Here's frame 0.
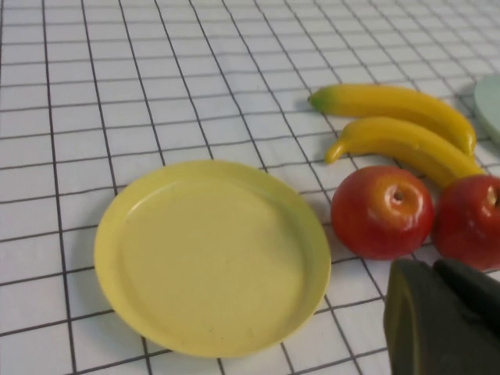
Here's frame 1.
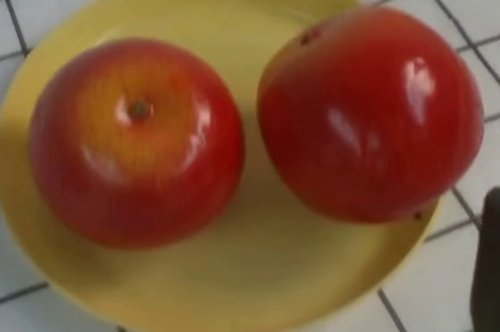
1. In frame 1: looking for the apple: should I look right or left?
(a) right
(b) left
(b)
